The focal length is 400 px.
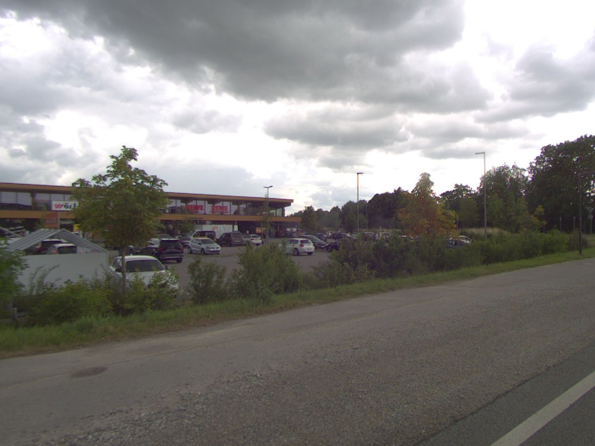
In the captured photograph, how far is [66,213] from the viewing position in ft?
37.5

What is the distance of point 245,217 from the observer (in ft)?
243

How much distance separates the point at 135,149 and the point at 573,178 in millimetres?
71814

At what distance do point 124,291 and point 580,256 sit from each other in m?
18.8

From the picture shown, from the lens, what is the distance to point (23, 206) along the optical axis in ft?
204

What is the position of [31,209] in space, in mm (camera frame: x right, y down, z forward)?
(-38965, -1943, 62321)

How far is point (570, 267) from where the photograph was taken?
13.5 m

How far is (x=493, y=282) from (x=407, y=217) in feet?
31.5

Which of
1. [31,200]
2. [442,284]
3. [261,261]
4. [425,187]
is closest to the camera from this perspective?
[442,284]

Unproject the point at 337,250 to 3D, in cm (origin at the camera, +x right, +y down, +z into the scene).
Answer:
(172, 114, 1708)

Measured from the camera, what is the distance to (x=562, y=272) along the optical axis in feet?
41.2

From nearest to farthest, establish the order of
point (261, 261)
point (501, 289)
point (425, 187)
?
point (501, 289), point (261, 261), point (425, 187)

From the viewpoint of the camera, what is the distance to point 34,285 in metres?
10.1

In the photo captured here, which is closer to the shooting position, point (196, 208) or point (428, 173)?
point (428, 173)

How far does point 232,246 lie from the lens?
4861 cm

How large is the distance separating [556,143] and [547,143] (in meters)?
1.72

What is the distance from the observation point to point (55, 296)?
8423 mm

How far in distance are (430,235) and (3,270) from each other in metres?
14.9

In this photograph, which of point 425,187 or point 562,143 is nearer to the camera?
point 425,187

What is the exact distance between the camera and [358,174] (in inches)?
1785

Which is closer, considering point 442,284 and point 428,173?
point 442,284

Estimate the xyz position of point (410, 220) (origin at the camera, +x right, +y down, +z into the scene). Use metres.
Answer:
(5.72, -0.11, 20.02)

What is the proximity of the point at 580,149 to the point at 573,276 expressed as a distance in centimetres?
7217
